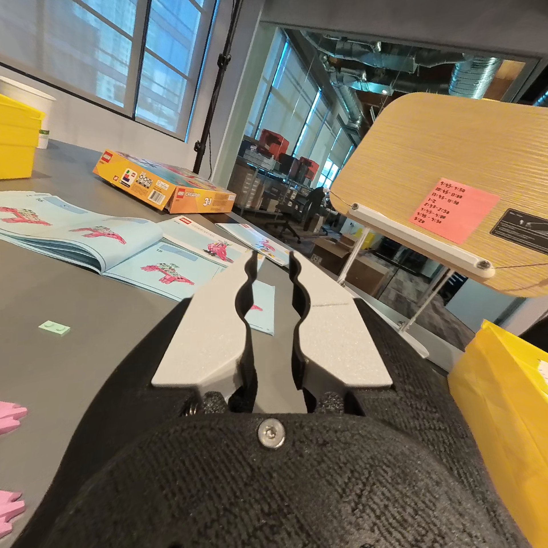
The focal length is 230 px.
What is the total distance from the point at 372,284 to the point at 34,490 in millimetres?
2893

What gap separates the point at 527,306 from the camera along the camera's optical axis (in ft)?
9.592

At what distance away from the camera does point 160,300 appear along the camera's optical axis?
24.5 cm

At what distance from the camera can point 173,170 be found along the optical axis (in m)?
0.595

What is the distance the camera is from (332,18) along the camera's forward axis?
245.5cm

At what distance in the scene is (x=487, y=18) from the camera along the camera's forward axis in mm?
1866

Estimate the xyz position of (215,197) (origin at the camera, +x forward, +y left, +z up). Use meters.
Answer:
(0.602, 0.152, 0.199)

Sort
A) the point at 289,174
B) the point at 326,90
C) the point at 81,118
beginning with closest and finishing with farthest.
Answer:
1. the point at 81,118
2. the point at 289,174
3. the point at 326,90

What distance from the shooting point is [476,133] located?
1.097ft

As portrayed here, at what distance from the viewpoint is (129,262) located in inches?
10.95

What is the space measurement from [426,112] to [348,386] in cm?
48.6

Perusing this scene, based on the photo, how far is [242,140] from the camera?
12.141 feet

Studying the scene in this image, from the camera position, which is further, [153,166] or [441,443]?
[153,166]

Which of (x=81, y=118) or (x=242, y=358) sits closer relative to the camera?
(x=242, y=358)

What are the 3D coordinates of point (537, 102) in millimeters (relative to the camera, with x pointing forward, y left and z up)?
(2267, -2594, 1693)

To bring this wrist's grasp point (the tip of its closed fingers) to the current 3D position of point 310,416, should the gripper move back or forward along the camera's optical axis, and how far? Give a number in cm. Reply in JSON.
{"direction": "back", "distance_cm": 10.0}

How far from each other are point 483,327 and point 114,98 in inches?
137.63

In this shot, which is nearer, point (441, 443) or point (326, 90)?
point (441, 443)

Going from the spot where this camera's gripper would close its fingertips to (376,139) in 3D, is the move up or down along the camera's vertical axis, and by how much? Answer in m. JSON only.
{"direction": "up", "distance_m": 0.225}

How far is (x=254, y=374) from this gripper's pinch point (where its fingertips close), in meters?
0.119

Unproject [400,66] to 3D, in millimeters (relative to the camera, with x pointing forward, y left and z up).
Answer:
(2964, -1636, 2674)

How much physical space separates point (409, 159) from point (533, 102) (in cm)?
355.5

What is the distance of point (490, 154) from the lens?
1.053ft

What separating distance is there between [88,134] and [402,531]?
3346 mm

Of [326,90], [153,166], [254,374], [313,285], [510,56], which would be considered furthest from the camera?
[326,90]

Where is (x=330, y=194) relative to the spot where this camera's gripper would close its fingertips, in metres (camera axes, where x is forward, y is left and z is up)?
(0.279, -0.107, 0.135)

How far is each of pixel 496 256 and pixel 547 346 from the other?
8.468ft
